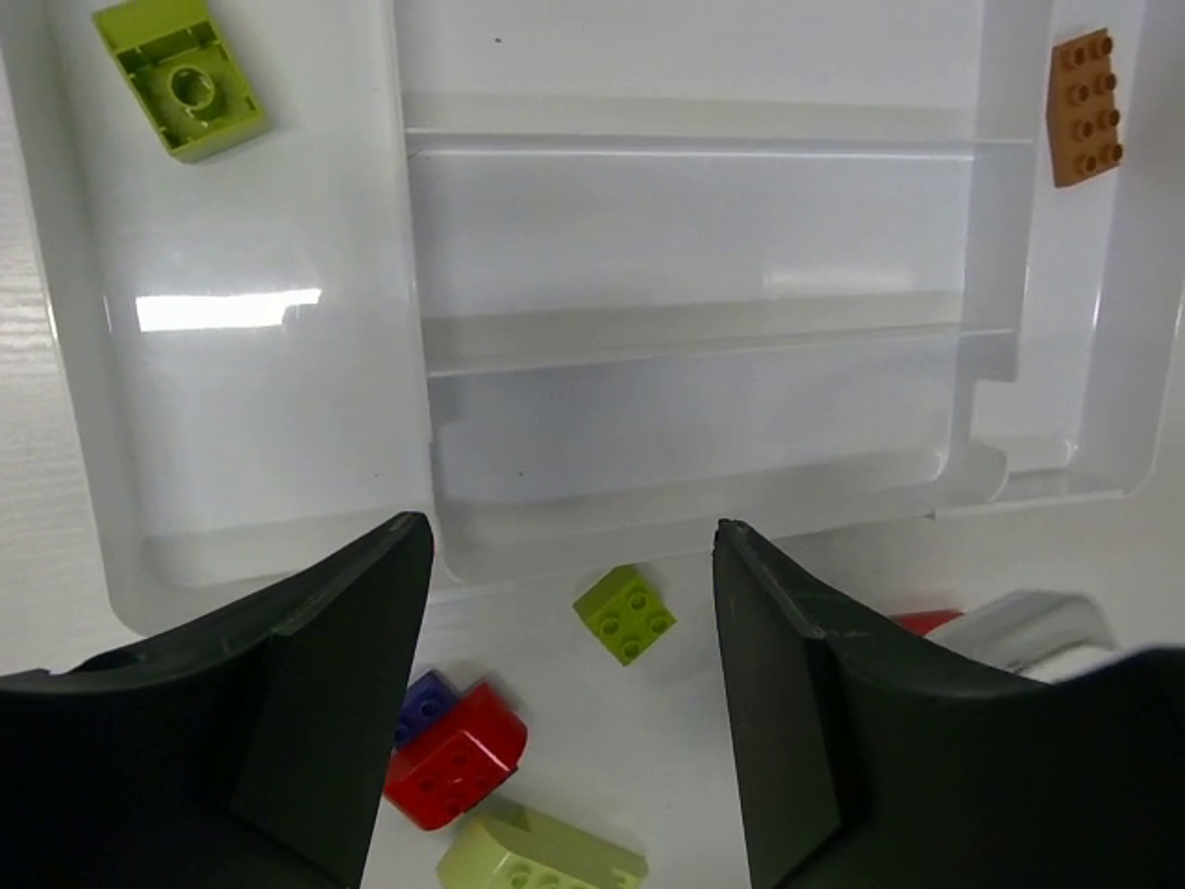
1. The red lego near (471, 751): how wide, in m? Just the number.
0.036
2. the small green brick near (623, 610) how wide
(in m) Just the number.
0.031
3. Which would the camera see as farther away: the yellow-green studded plastic brick near (167, 45) or the dark purple-blue lego near (430, 699)?
dark purple-blue lego
4. What's the camera depth reading for the small green brick near (623, 610), in m? Just the number.
0.316
5. In the real world, how long is the red lego near (471, 751), in m? Just the number.
0.059
